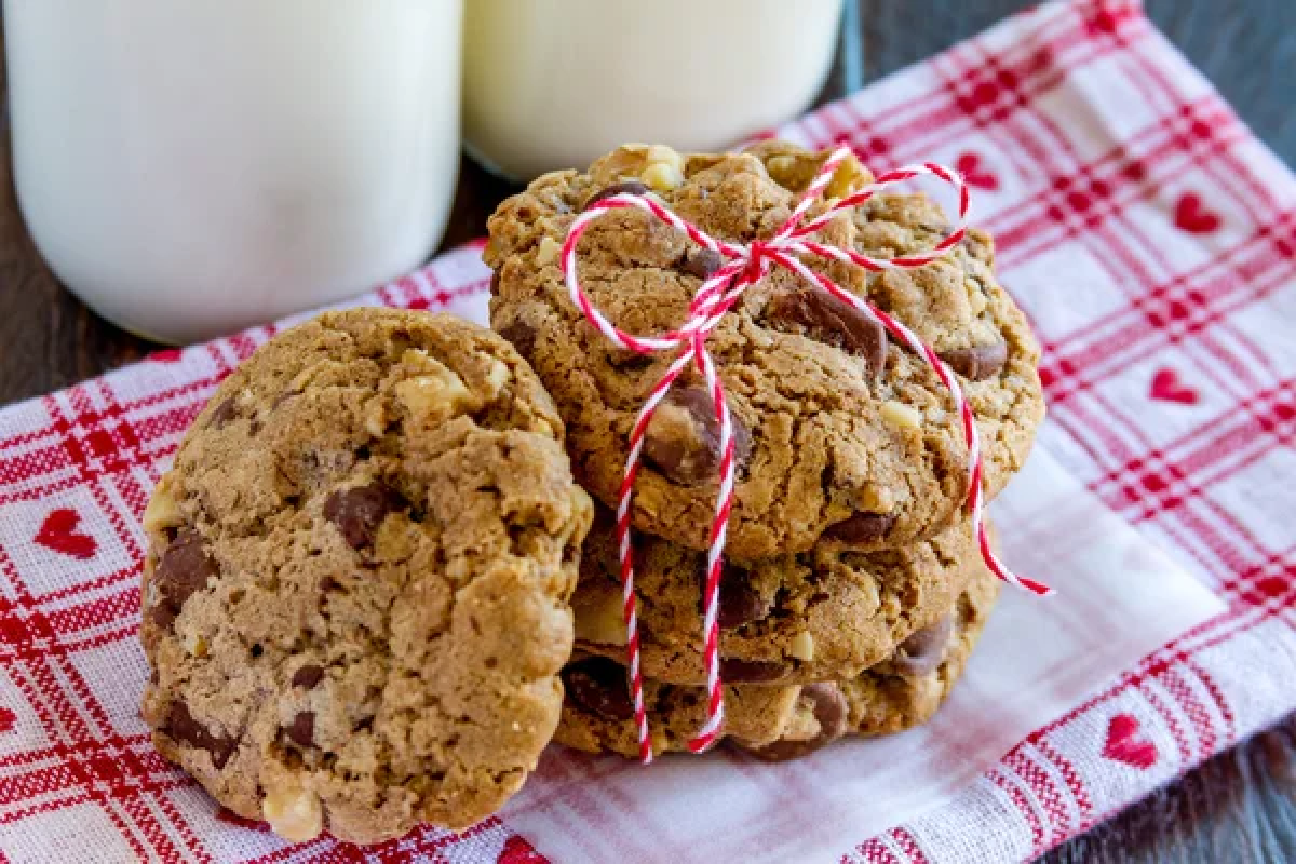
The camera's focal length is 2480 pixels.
From the lens, the red and white baker's twine at pixel [696, 355] is about 343 mm away.
Of the cookie with chocolate chip at pixel [770, 355] and pixel [1107, 567], nearest the camera position is the cookie with chocolate chip at pixel [770, 355].
The range from the camera to the chocolate chip at pixel [832, 325] is 357 mm.
The depth at pixel [387, 567] is 334 mm.
Pixel [789, 11] lies at roughly 455 mm from the camera.
